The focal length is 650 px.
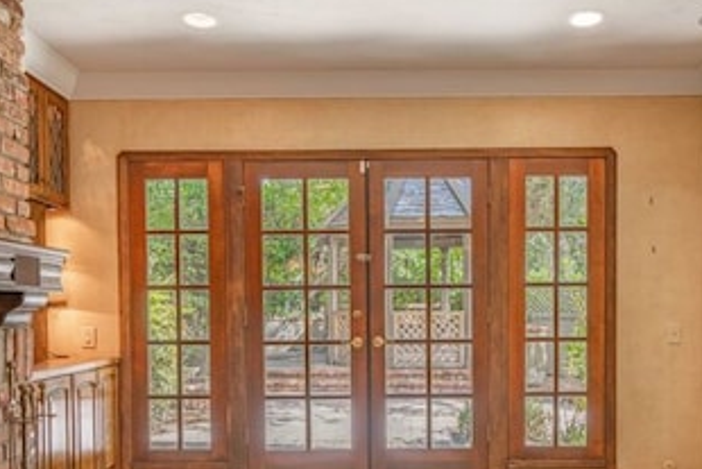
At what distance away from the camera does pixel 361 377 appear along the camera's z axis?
13.7ft

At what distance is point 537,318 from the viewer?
13.5 ft

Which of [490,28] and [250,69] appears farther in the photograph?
[250,69]

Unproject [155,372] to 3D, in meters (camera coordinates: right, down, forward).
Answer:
(-1.27, 0.92, 4.32)

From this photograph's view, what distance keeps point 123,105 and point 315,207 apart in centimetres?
141

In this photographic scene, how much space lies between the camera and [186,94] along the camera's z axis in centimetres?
440

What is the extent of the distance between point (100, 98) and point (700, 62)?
152 inches

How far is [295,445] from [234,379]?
59cm

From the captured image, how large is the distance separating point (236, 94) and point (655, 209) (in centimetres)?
283

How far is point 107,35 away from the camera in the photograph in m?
3.83

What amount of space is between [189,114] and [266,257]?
1.05m

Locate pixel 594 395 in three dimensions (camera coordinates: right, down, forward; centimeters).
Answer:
(160, 106, 405)

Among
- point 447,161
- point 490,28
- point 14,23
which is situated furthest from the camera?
point 447,161

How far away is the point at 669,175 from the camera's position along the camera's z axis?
4111mm

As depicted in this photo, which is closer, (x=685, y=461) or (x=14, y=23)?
(x=14, y=23)

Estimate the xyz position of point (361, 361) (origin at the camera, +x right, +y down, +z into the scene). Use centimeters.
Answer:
(8, 84, 418)

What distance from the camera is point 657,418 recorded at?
13.1ft

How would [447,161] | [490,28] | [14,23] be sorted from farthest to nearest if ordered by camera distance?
[447,161]
[490,28]
[14,23]

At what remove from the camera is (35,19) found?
3668 mm

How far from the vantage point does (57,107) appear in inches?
170

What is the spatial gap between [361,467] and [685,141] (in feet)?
9.84

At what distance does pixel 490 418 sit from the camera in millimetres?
4070

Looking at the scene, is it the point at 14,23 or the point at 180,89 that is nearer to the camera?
the point at 14,23
